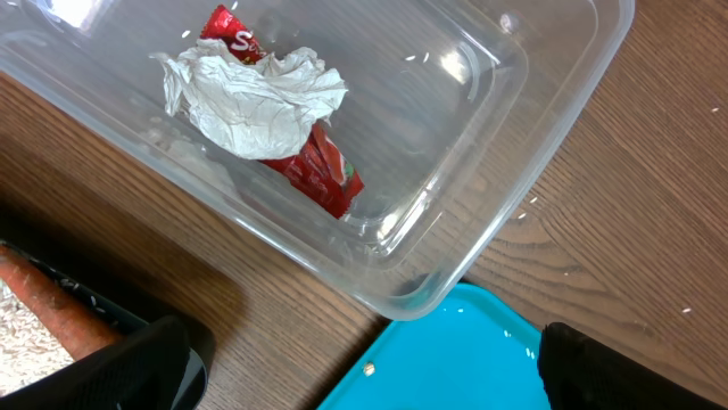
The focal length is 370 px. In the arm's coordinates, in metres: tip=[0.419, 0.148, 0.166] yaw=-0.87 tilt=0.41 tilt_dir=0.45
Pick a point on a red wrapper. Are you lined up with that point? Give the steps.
Red wrapper: at (316, 170)
Where the gripper would land: (337, 239)
Error right in the picture ≈ -0.015 m
Error up in the picture ≈ 0.048 m
Picture right, in the arm's axes = (cos(yaw), sin(yaw)) = (cos(-0.87), sin(-0.87)) = (0.645, -0.764)
Picture up, in the arm's axes = (-sin(yaw), cos(yaw)) = (0.764, 0.645)
Move = error right * picture right + error up * picture up = -0.015 * (0.645, -0.764) + 0.048 * (0.764, 0.645) = (0.027, 0.042) m
New position = tip + move = (0.419, 0.148) + (0.027, 0.042) = (0.446, 0.190) m
Length of the move = sqrt(0.027^2 + 0.042^2) = 0.050 m
Lined up (within 0.02 m)? 0.050 >= 0.02, so no
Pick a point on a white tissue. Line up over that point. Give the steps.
White tissue: at (258, 103)
Where the gripper would land: (337, 239)
Error right in the picture ≈ -0.046 m
Error up in the picture ≈ 0.082 m
Picture right, in the arm's axes = (cos(yaw), sin(yaw)) = (cos(-0.87), sin(-0.87)) = (0.645, -0.764)
Picture up, in the arm's axes = (-sin(yaw), cos(yaw)) = (0.764, 0.645)
Move = error right * picture right + error up * picture up = -0.046 * (0.645, -0.764) + 0.082 * (0.764, 0.645) = (0.033, 0.088) m
New position = tip + move = (0.419, 0.148) + (0.033, 0.088) = (0.452, 0.236) m
Length of the move = sqrt(0.033^2 + 0.088^2) = 0.094 m
Lined up before moving (within 0.02 m)? 0.094 >= 0.02, so no
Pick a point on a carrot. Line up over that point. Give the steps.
Carrot: at (84, 335)
Where the gripper would land: (337, 239)
Error right in the picture ≈ -0.158 m
Error up in the picture ≈ -0.057 m
Picture right, in the arm's axes = (cos(yaw), sin(yaw)) = (cos(-0.87), sin(-0.87)) = (0.645, -0.764)
Picture up, in the arm's axes = (-sin(yaw), cos(yaw)) = (0.764, 0.645)
Move = error right * picture right + error up * picture up = -0.158 * (0.645, -0.764) + (-0.057) * (0.764, 0.645) = (-0.145, 0.084) m
New position = tip + move = (0.419, 0.148) + (-0.145, 0.084) = (0.274, 0.232) m
Length of the move = sqrt((-0.145)^2 + 0.084^2) = 0.168 m
Lined up before moving (within 0.02 m)? 0.168 >= 0.02, so no
